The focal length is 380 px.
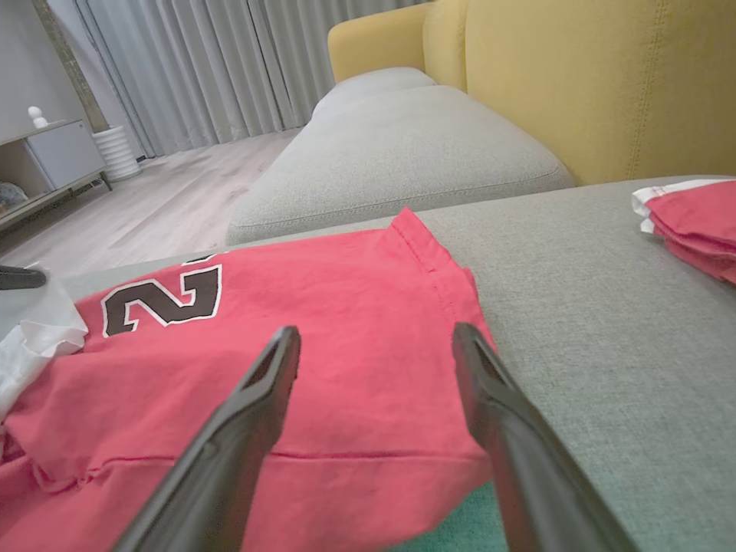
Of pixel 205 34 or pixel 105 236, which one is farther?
pixel 205 34

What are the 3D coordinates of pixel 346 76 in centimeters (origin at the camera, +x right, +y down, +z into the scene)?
(-14.2, -130.0, 256.3)

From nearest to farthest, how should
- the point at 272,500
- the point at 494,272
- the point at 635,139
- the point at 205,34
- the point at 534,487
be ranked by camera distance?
the point at 534,487 → the point at 272,500 → the point at 494,272 → the point at 635,139 → the point at 205,34

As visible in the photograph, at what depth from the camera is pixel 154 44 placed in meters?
3.221

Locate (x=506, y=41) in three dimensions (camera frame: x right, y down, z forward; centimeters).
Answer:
(31.6, -53.6, 89.1)

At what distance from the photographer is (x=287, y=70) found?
3293 mm

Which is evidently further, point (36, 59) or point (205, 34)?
point (205, 34)

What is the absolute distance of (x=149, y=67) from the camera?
330.2cm

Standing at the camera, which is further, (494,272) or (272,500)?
(494,272)

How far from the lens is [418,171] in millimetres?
577

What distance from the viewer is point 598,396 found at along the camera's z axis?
16.0 centimetres

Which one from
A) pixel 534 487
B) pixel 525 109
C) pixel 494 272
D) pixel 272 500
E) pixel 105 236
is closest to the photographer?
pixel 534 487

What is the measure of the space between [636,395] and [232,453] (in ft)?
0.555

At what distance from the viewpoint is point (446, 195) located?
538 mm

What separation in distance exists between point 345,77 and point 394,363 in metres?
2.762

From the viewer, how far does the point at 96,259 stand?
156.4 centimetres

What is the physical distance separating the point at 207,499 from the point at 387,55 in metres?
2.777

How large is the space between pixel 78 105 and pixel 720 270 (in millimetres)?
3855

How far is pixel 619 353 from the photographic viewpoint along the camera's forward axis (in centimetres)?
17.7

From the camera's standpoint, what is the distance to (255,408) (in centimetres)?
7.9

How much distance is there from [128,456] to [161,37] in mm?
4006

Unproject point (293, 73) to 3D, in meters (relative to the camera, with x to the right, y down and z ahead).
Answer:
(-0.628, -1.701, 3.303)

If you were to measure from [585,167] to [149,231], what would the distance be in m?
1.779
